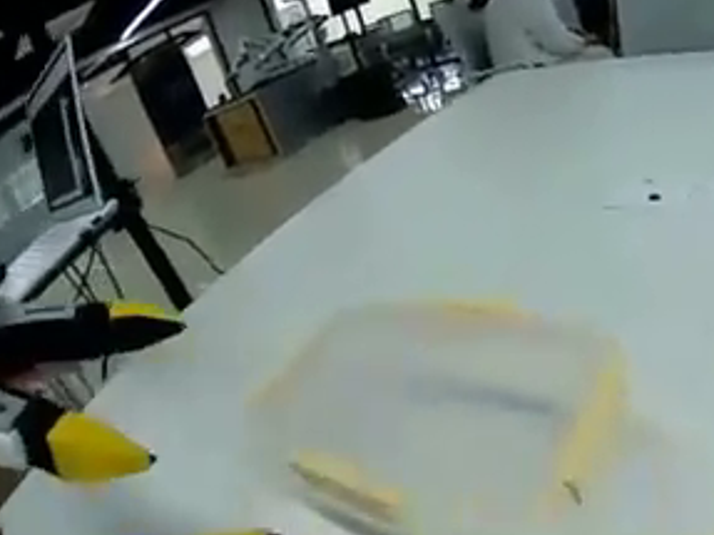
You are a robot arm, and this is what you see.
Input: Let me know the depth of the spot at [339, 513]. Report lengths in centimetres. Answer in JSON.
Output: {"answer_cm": 26.8}
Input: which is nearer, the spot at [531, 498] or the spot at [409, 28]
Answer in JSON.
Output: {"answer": "spot at [531, 498]"}
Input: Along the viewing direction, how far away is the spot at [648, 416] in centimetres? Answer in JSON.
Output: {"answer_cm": 22.8}
